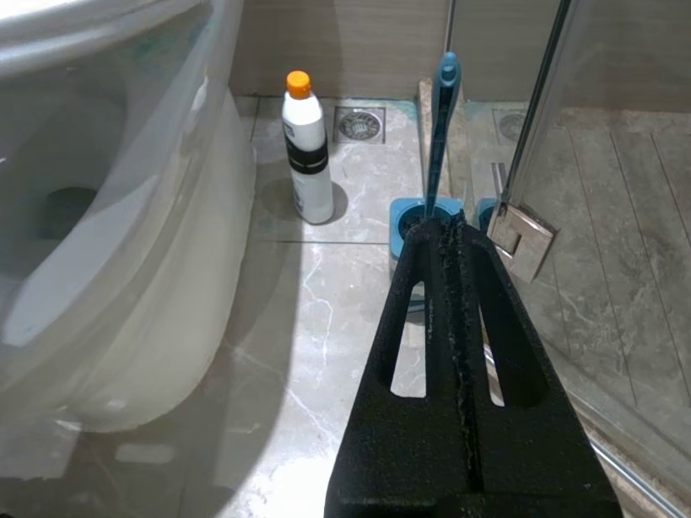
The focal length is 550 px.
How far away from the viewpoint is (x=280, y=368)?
2.703 feet

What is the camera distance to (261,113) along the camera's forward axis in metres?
1.120

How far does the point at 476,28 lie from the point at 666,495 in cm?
77.1

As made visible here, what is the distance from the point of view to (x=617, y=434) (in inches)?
26.50

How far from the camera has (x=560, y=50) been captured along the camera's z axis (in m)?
0.385

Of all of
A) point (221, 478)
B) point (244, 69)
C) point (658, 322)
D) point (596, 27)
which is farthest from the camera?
point (244, 69)

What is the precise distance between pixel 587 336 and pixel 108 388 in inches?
22.20

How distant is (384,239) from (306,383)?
284 millimetres

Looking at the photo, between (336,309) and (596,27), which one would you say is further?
(336,309)

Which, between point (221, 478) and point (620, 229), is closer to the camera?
point (620, 229)

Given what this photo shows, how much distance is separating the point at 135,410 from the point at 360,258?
0.405 m

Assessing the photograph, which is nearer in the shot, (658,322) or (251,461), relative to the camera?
(658,322)

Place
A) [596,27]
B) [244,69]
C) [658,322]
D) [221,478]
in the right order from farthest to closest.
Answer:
[244,69]
[221,478]
[658,322]
[596,27]

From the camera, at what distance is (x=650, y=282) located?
47.1 centimetres

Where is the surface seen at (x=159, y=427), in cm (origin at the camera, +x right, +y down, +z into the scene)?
(-25.8, 23.5, 78.4)

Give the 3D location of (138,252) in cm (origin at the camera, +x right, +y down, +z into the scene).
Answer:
(-17.3, -0.5, 47.7)

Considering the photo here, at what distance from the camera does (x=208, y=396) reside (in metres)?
0.805

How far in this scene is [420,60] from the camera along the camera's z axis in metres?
1.048

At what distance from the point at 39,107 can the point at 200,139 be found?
24.4cm

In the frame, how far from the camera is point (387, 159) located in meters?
1.041

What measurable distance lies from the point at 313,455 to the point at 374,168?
529 millimetres

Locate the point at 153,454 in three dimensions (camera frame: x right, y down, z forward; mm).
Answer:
(-260, 266, 764)

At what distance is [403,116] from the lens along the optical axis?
110.3 centimetres
